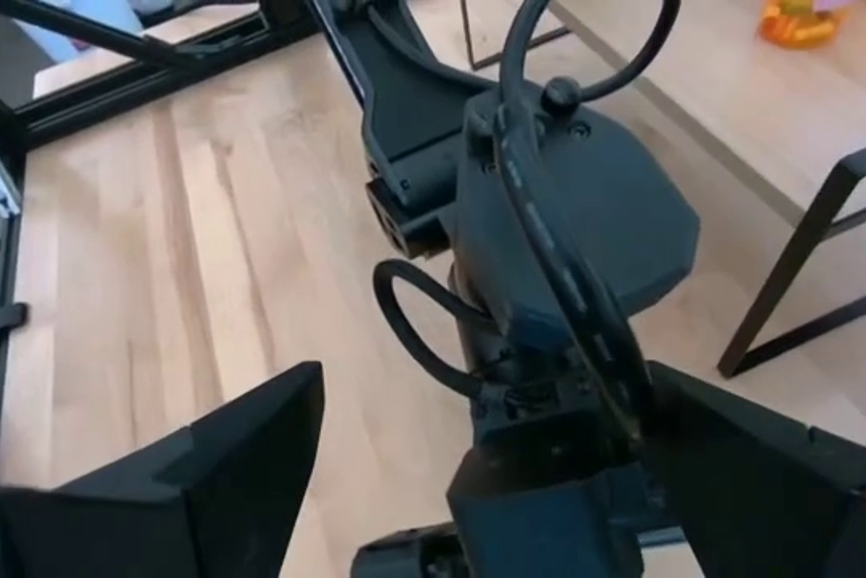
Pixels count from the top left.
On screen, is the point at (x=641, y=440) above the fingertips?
no

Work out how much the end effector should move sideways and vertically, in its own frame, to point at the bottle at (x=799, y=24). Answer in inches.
right 7.3 and up 3.6

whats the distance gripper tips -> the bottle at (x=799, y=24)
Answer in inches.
11.6

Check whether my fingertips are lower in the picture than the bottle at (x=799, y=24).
yes

